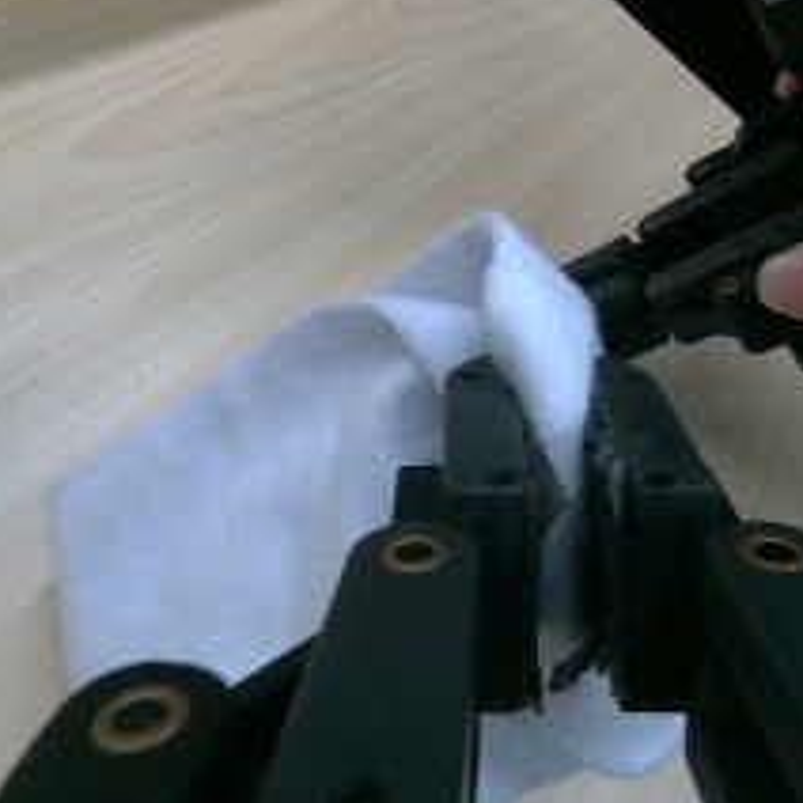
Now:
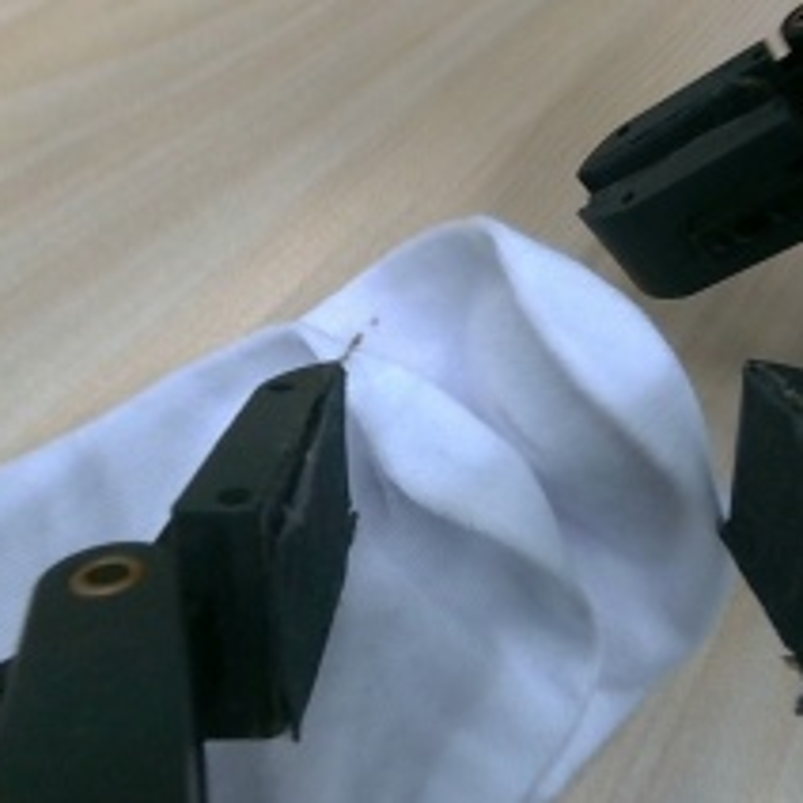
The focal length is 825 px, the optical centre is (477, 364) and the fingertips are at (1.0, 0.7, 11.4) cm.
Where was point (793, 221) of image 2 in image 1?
[639, 341]
